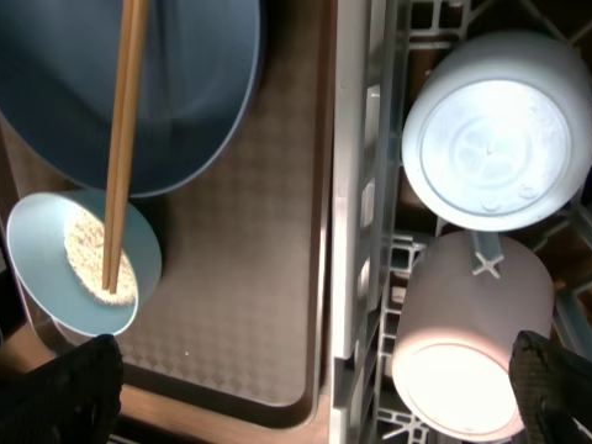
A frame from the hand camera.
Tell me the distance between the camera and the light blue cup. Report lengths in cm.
31.0 centimeters
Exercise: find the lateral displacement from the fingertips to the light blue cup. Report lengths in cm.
21.2 centimeters to the left
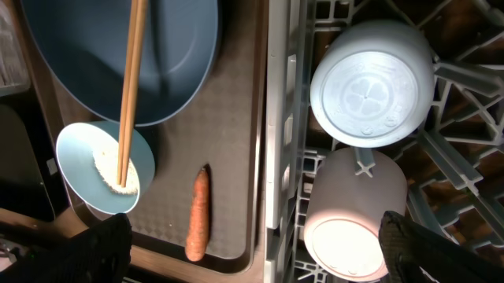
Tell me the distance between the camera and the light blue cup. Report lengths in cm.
30.5 centimeters
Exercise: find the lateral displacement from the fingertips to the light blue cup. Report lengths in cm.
20.0 centimeters to the left
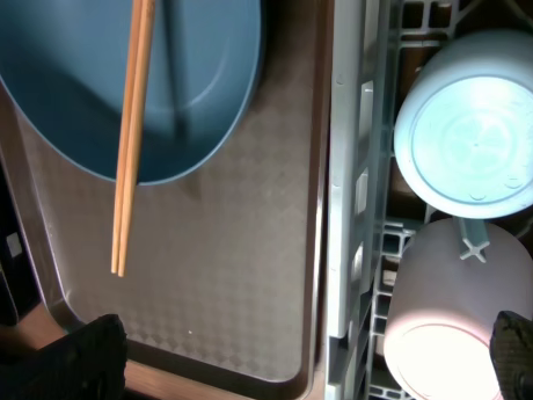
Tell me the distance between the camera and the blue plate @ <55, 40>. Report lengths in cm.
27.1 centimeters
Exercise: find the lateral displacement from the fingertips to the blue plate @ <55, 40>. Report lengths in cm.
18.0 centimeters to the left
